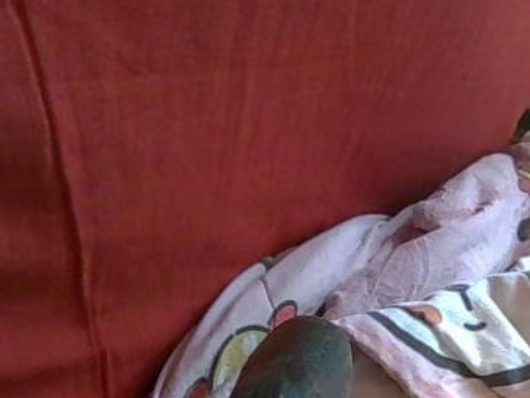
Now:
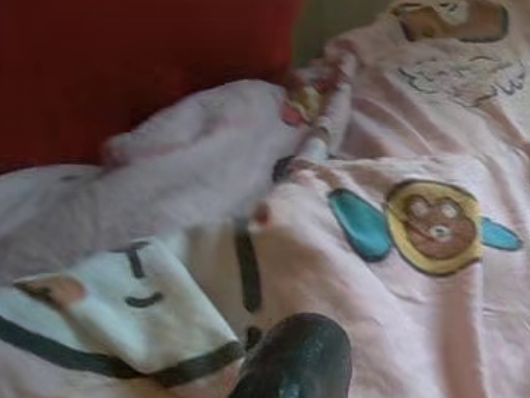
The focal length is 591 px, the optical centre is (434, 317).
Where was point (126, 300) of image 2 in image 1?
[465, 325]
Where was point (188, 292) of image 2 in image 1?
[502, 324]
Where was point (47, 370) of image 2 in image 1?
[427, 365]
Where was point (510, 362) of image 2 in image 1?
out of view
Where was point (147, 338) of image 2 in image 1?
[480, 352]
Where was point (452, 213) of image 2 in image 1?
out of view
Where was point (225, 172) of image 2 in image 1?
[498, 233]
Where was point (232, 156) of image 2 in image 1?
[500, 220]
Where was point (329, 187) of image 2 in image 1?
out of view
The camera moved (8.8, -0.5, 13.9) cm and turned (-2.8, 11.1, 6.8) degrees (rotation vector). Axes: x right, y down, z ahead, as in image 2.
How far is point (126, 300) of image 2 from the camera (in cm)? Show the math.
Match in image 1: (465, 325)
Lens distortion: small
With the camera's turn undone = (465, 325) rotated by (2.8, -11.1, -6.8) degrees = (349, 299)
Disparity in x = 349 - 126 = 223 px
Pixels from centre = 349 - 434 = -85 px
Depth = (focal length * move right - pixels from centre * move ahead) / disparity = (591 * 8.8 - (-85) * 13.9) / 223 = (5200.8 - (-1181.5)) / 223 = 6382.3 / 223 = 28.6 cm
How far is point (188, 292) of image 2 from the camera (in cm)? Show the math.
Match in image 1: (502, 324)
Lens distortion: small
With the camera's turn undone = (502, 324) rotated by (2.8, -11.1, -6.8) degrees = (386, 294)
Disparity in x = 386 - 188 = 198 px
Pixels from centre = 386 - 434 = -48 px
Depth = (focal length * move right - pixels from centre * move ahead) / disparity = (591 * 8.8 - (-48) * 13.9) / 198 = (5200.8 - (-667.2)) / 198 = 5868 / 198 = 29.6 cm
